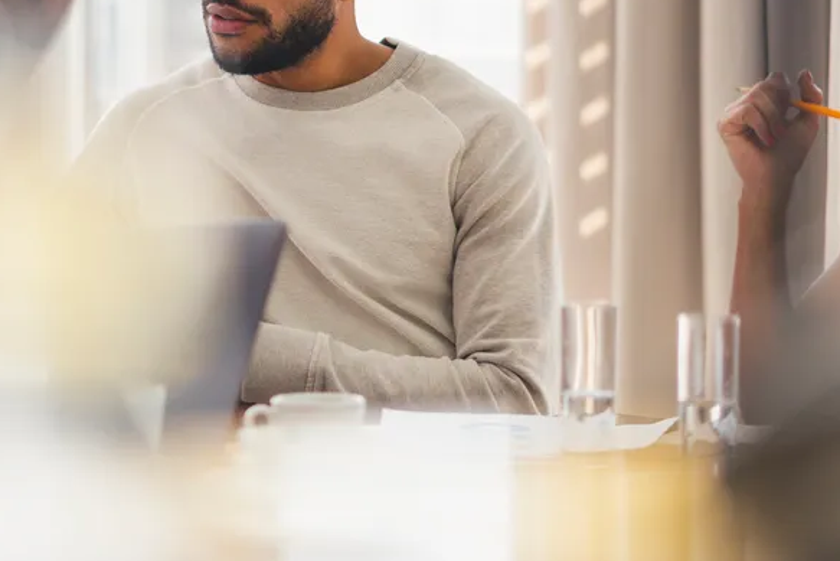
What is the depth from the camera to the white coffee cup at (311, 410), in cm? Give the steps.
Opposite edges: (244, 413), (367, 408)
True span parallel to the image plane ≈ 9.2 cm
Span in pixels = √((367 − 244)² + (413 − 408)²) = 123 px
Focal length ≈ 4670 px
Distance from the camera = focal length × true span ÷ span in pixels = 4670 × 9.2 ÷ 123 = 349.3 cm
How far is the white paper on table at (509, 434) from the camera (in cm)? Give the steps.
Opposite edges: (379, 423), (667, 432)
True span parallel to the image plane ≈ 22.1 cm
Span in pixels = √((667 − 379)² + (432 − 423)²) = 288 px
Distance from the camera = focal length × true span ÷ span in pixels = 4670 × 22.1 ÷ 288 = 358.4 cm
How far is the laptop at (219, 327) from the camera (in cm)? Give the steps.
Opposite edges: (247, 221), (198, 431)
True span parallel to the image plane ≈ 16.1 cm
Span in pixels = √((247 − 198)² + (431 − 221)²) = 216 px
Distance from the camera = focal length × true span ÷ span in pixels = 4670 × 16.1 ÷ 216 = 348.1 cm
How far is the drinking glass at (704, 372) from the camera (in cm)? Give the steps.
Opposite edges: (695, 313), (695, 445)
True span parallel to the image plane ≈ 10.1 cm
Span in pixels = 445 − 313 = 132 px
Distance from the camera = focal length × true span ÷ span in pixels = 4670 × 10.1 ÷ 132 = 357.3 cm
